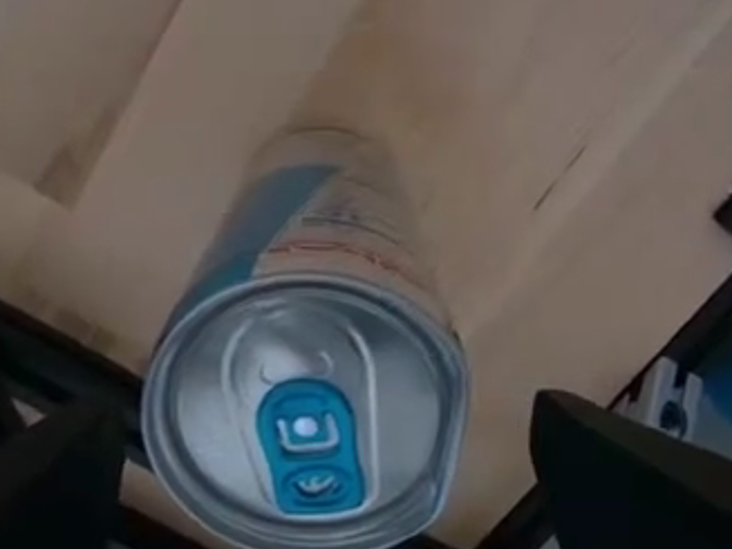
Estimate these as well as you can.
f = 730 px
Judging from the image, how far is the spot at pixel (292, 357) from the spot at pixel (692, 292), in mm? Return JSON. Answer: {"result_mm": 191}
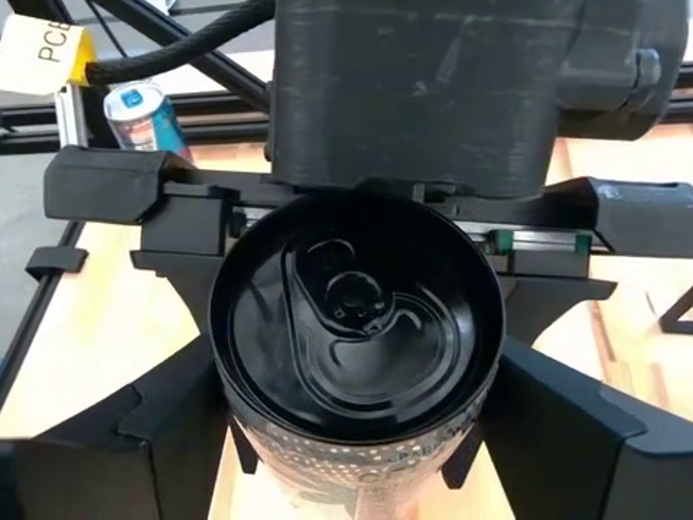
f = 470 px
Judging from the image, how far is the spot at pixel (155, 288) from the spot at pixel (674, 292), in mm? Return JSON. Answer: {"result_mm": 434}
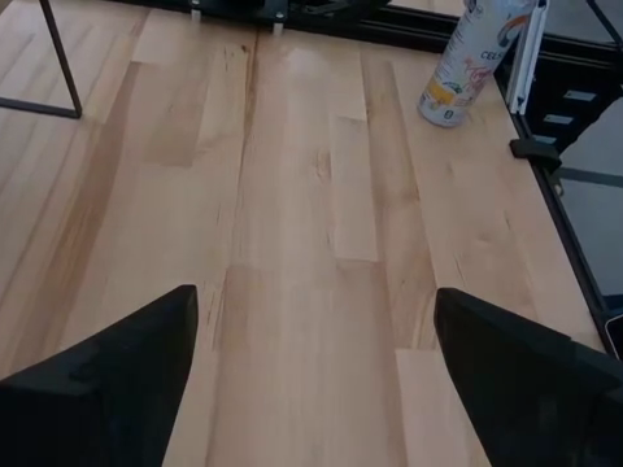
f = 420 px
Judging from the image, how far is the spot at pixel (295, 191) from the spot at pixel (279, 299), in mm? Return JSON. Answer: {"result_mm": 116}
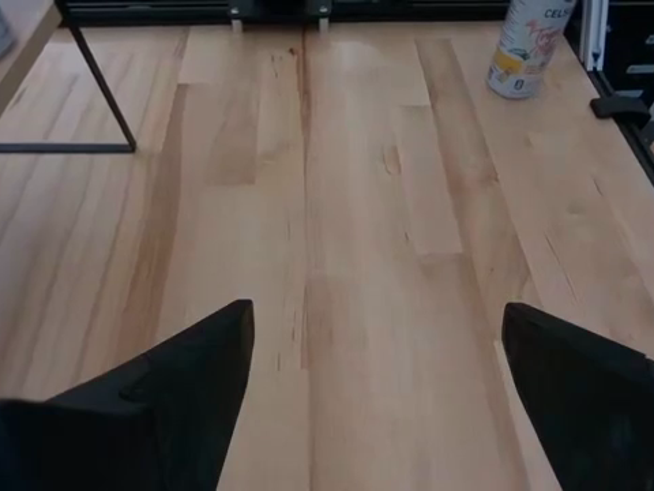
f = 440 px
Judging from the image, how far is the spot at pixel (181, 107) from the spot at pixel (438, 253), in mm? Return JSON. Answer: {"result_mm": 308}
